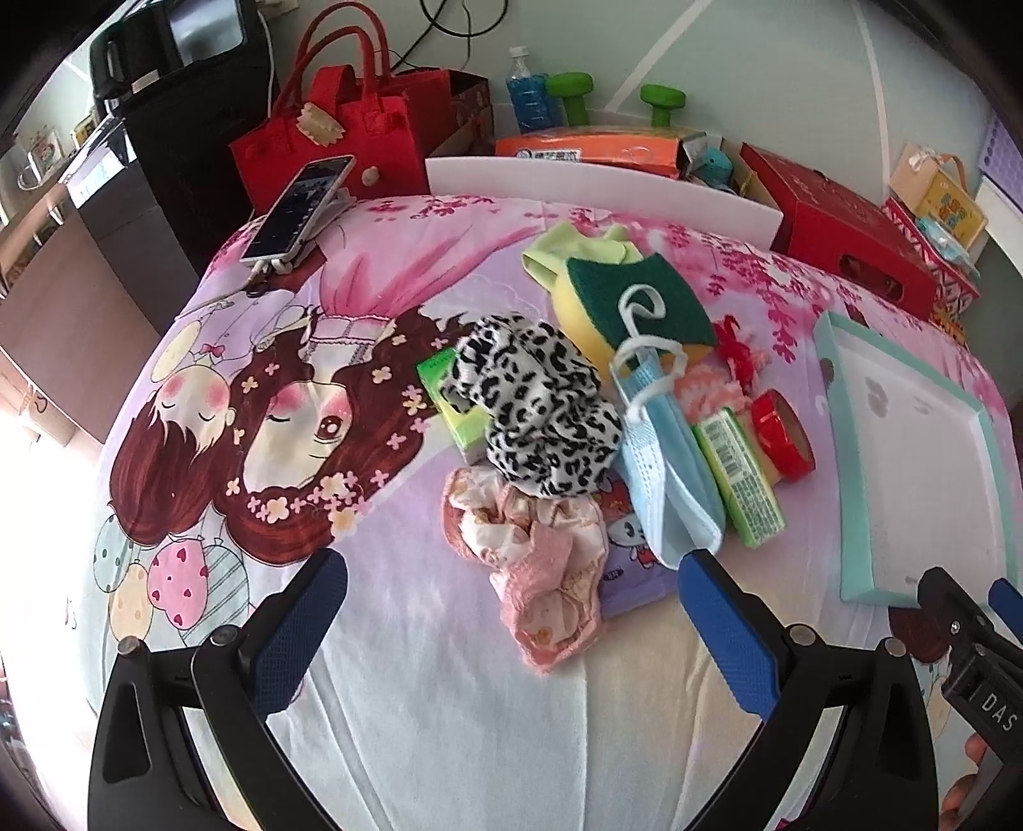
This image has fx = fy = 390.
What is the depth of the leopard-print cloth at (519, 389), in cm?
15.8
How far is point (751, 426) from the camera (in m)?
0.19
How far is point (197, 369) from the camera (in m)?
0.23
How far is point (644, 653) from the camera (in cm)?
15.6
